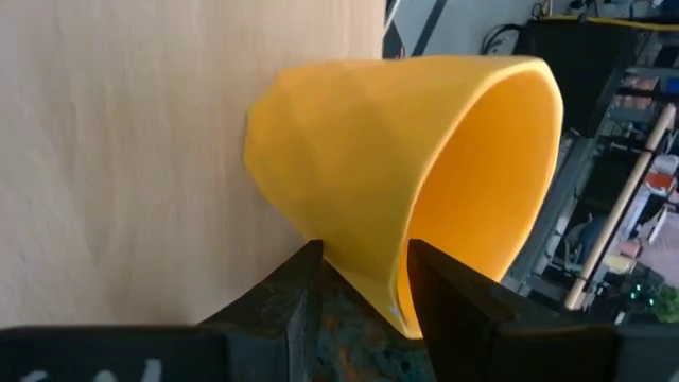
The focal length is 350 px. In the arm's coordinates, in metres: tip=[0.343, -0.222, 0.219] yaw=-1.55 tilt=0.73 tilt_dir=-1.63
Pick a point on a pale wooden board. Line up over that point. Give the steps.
Pale wooden board: at (144, 233)
Spot straight below the gripper: (369, 251)
Gap right in the image: about -0.047 m
Gap up in the image: about -0.011 m (as if seen from straight overhead; perspective puts the point's pixel above the landing spot)
Image right, in the arm's axes = (cos(yaw), sin(yaw)) = (cos(-1.55), sin(-1.55)) = (0.021, -1.000)
Image up, in the arm's axes = (-sin(yaw), cos(yaw)) = (1.000, 0.021)
Move = gap right * image right + gap up * image up = -0.047 * (0.021, -1.000) + (-0.011) * (1.000, 0.021) = (-0.012, 0.047) m
Goal = tip + move = (0.343, -0.222) + (-0.012, 0.047) = (0.331, -0.175) m
Distance to move = sqrt((-0.012)^2 + 0.047^2) = 0.049 m
Lined up before moving (within 0.02 m)? 0.049 >= 0.02, so no
